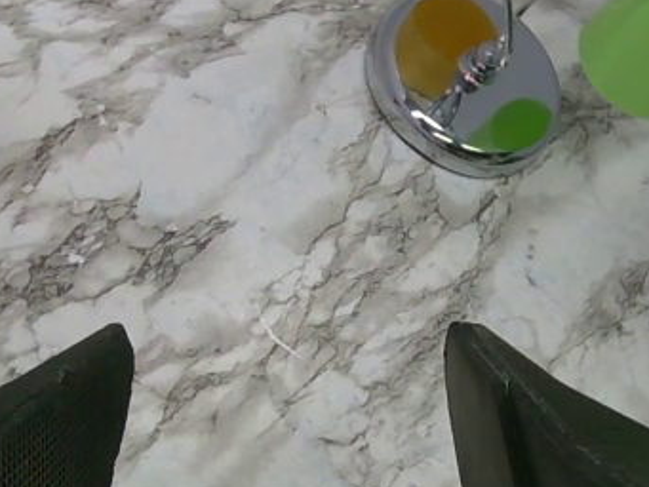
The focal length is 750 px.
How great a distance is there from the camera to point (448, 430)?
1.422ft

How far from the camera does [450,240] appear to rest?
1.586ft

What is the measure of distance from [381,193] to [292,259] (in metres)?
0.079

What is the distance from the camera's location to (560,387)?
108 mm

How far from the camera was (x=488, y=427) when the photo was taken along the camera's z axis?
114mm

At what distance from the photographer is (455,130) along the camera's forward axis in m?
0.493

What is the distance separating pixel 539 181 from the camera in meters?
0.527

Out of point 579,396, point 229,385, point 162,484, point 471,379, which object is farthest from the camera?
point 229,385

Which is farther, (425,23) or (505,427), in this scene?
(425,23)

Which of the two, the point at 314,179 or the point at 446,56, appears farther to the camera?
the point at 446,56

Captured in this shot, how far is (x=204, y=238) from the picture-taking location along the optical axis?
42.7 cm

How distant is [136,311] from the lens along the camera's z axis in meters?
0.399

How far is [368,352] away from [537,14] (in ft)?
1.067

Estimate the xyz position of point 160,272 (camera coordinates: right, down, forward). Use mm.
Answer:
(-90, 16, 411)

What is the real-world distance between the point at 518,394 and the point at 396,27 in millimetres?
445

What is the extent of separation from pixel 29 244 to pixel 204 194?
0.330 feet

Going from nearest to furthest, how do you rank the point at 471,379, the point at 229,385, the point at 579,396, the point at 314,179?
1. the point at 579,396
2. the point at 471,379
3. the point at 229,385
4. the point at 314,179

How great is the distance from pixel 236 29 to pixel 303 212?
5.24 inches

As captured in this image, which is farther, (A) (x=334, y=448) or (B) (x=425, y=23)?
(B) (x=425, y=23)

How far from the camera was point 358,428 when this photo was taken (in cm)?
41.6

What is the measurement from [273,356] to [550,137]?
25.5cm

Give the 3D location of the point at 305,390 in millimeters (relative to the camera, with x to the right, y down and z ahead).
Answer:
(-11, 82, 414)

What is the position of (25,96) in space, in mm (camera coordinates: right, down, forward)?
(-170, -84, 422)
